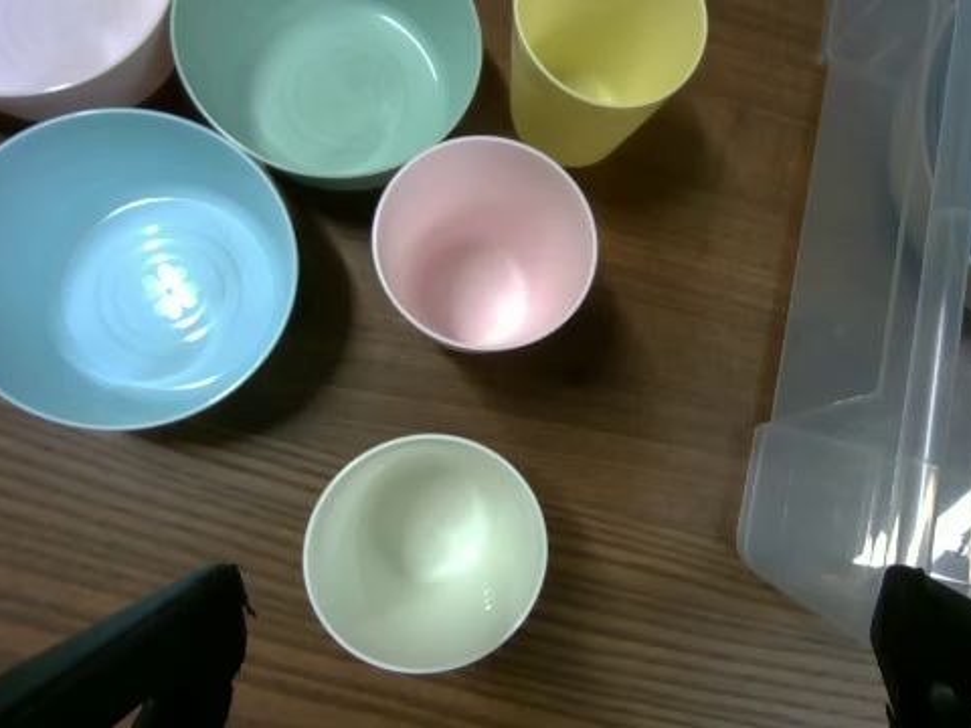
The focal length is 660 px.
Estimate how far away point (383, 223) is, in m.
0.226
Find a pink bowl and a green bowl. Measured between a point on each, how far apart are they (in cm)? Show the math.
Pink bowl: at (484, 223), depth ≈ 28.7 cm
Green bowl: at (330, 81), depth ≈ 30.3 cm
Offset across the image ≈ 10.1 cm
Depth offset = 30.3 − 28.7 = 1.6 cm
Distance = √(offset across the image² + depth offset²) = √(10.1² + 1.6²) = 10.2 cm
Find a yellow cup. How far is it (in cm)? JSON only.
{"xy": [605, 51], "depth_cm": 31.3}
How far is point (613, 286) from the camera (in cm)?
32.0
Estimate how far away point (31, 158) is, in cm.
24.0
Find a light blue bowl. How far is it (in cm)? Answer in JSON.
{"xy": [114, 249], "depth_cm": 27.3}
